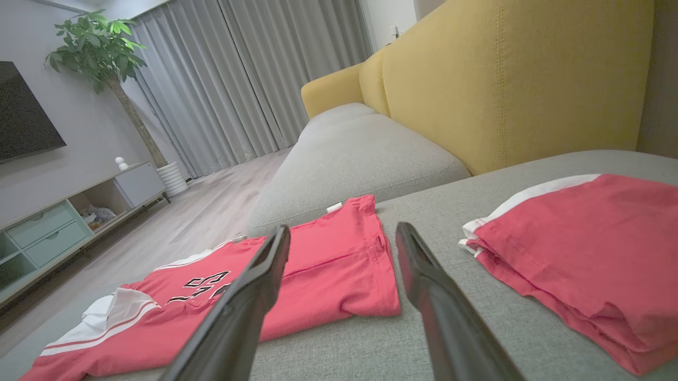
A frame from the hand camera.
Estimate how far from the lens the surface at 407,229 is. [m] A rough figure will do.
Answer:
0.10 m.
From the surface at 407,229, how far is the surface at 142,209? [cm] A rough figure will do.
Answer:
355 cm.
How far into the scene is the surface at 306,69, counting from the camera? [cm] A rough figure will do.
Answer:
327 cm.
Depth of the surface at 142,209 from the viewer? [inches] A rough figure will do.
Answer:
113 in.
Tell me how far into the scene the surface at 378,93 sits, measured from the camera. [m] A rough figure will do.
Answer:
1.57 m.
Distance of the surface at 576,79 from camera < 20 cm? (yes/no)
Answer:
No.
